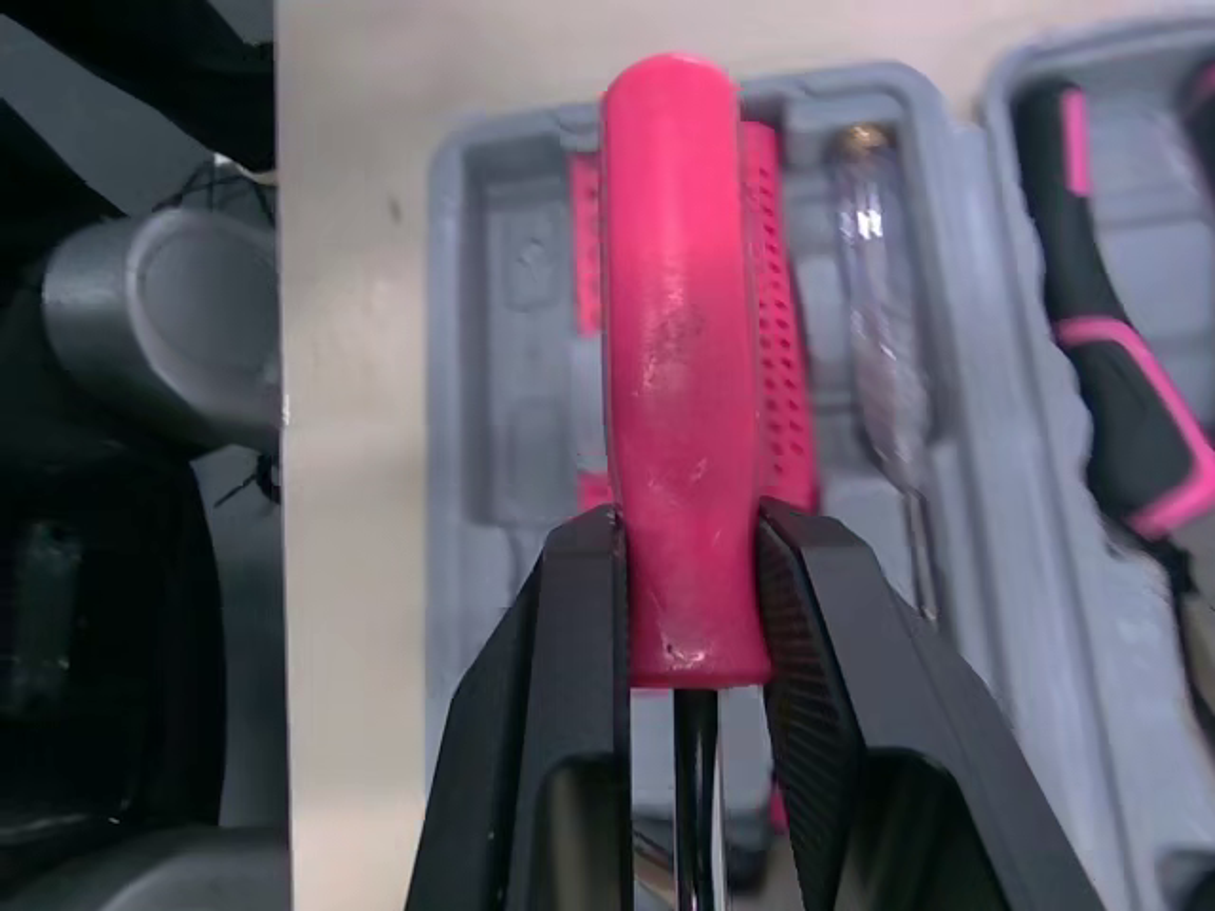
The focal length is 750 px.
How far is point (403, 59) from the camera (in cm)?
21.5
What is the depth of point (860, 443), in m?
0.159
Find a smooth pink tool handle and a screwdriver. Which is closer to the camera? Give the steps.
Smooth pink tool handle: pixel (680, 336), depth ≈ 9.4 cm
Screwdriver: pixel (883, 314), depth ≈ 16.4 cm
Comparison: 9.4 < 16.4
Closer to the camera: smooth pink tool handle
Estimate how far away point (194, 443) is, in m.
0.302
